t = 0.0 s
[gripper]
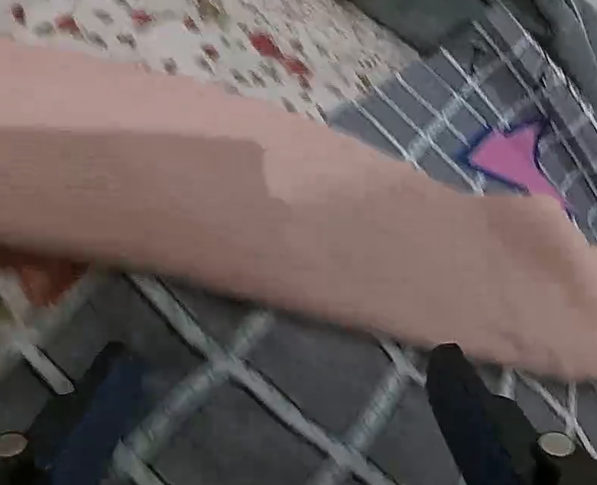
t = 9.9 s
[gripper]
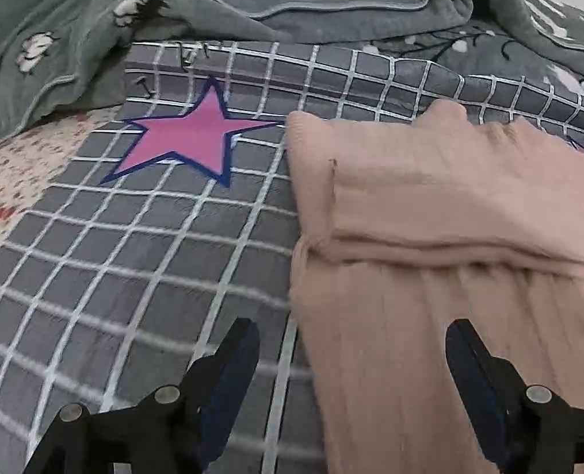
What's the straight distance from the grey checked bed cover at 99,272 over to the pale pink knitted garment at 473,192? 26.1 cm
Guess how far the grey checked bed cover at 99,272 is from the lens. 20.3 cm
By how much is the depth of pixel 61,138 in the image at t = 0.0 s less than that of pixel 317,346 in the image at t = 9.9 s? 3.7 cm
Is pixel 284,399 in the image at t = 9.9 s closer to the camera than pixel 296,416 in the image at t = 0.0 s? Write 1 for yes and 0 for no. 0
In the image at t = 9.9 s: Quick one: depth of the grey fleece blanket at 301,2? 35.5 cm
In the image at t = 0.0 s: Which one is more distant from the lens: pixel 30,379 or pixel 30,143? pixel 30,143
